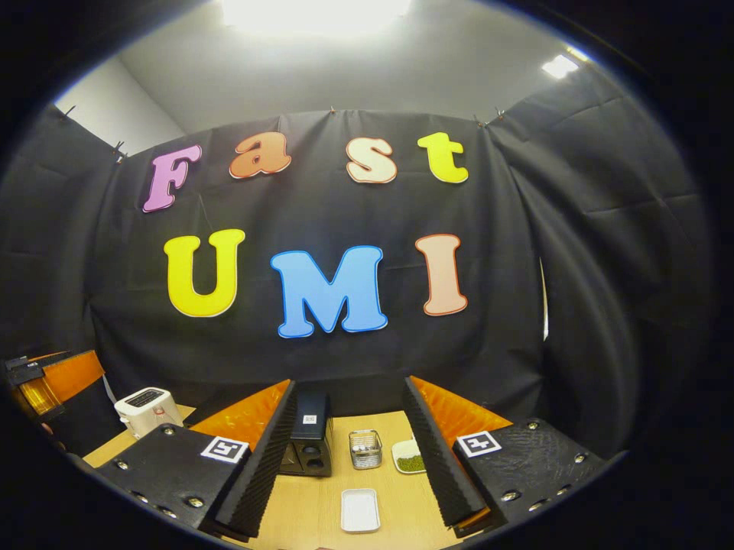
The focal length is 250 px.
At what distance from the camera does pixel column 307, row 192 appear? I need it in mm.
747 mm
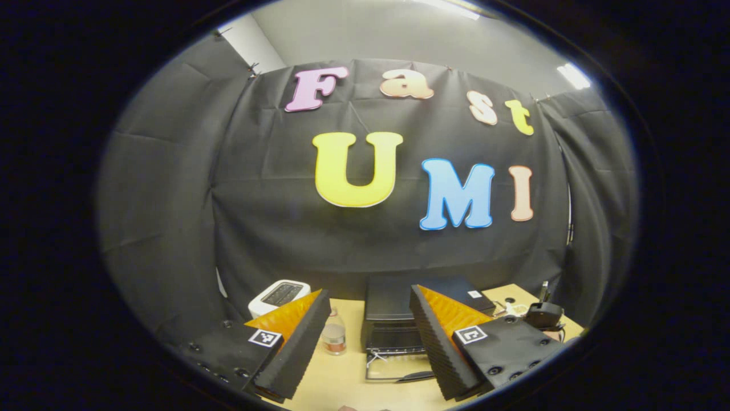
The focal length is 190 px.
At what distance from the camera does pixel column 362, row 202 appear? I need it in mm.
674 mm
